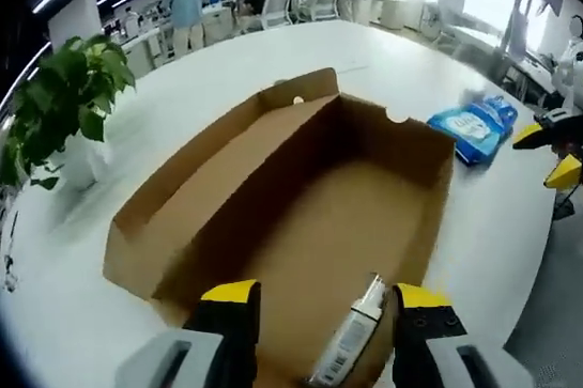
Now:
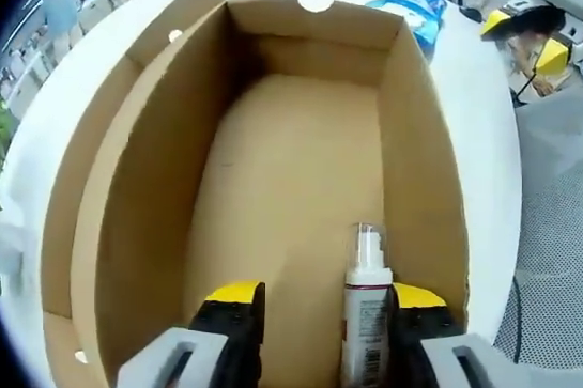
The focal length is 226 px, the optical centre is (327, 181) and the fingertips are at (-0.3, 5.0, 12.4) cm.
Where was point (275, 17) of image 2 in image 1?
[369, 117]
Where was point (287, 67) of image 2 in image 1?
[372, 154]
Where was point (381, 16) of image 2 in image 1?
[441, 135]
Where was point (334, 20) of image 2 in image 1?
[405, 132]
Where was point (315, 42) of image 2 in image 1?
[393, 142]
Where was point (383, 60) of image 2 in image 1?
[438, 168]
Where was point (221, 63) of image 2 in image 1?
[327, 137]
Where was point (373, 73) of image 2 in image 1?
[429, 177]
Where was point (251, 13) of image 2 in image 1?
[354, 109]
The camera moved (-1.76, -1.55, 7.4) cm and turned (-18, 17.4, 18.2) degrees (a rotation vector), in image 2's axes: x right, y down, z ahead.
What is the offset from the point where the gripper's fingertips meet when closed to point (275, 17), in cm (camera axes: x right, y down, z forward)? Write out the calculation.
Match in image 1: (369, 117)
Lens distortion: too large to triangulate
Depth by eye ≈ 14.8 cm
Right of the camera ≈ -4.3 cm
Down from the camera ≈ -13.7 cm
Offset = (right, down, depth) - fingertips = (-4.3, -13.7, 14.8) - (-0.3, 5.0, 12.4) = (-4.0, -18.7, 2.4) cm
Would closing now pinch that exact spot? no
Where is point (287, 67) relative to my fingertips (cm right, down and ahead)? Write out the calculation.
Match in image 1: (372, 154)
Lens distortion: too large to triangulate
Depth by eye ≈ 20.3 cm
Right of the camera ≈ -4.0 cm
Down from the camera ≈ -11.4 cm
Offset = (right, down, depth) - fingertips = (-4.0, -11.4, 20.3) - (-0.3, 5.0, 12.4) = (-3.7, -16.4, 7.9) cm
Would closing now pinch that exact spot? no
